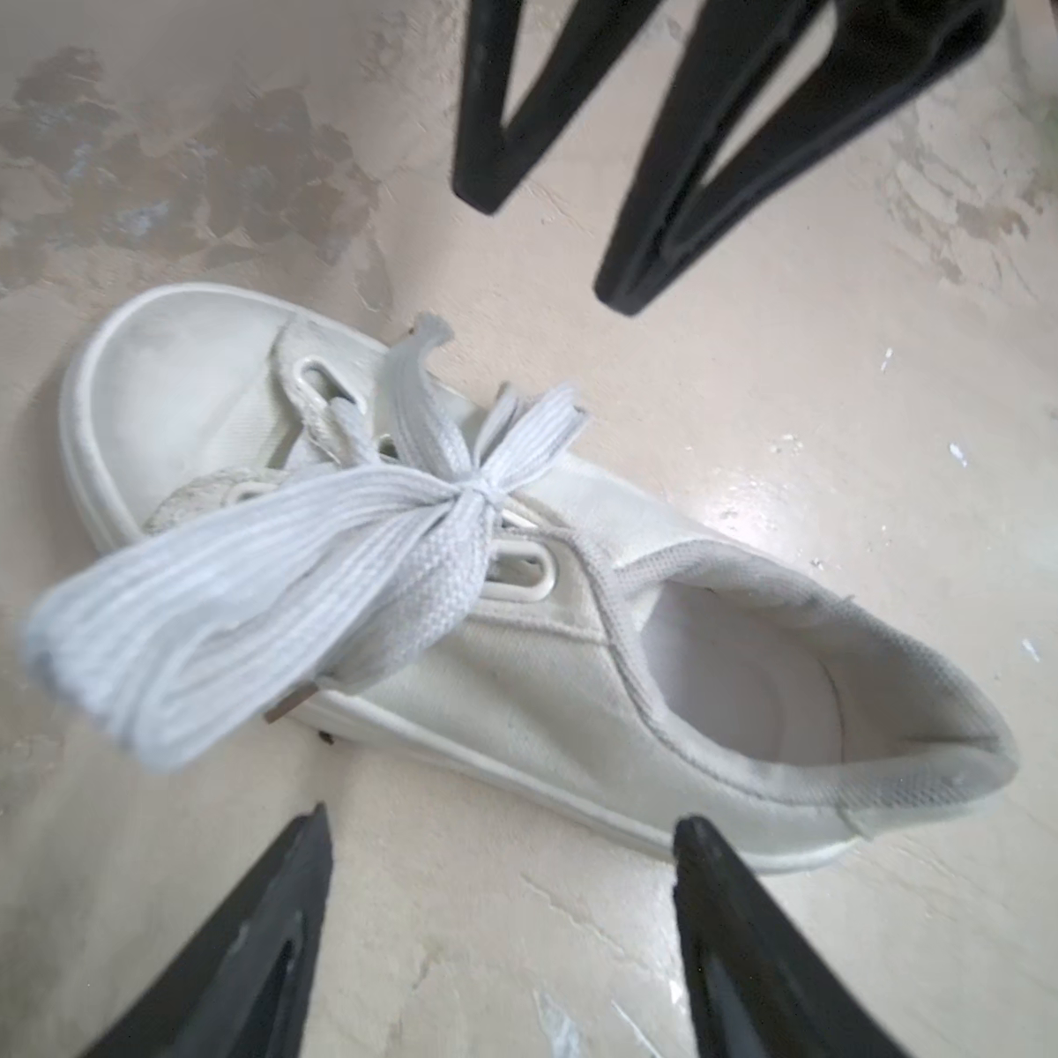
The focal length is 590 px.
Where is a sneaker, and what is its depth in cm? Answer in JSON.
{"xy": [373, 563], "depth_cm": 10.2}
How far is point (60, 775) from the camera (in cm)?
16.1
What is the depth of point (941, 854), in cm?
20.0
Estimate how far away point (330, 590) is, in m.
0.09
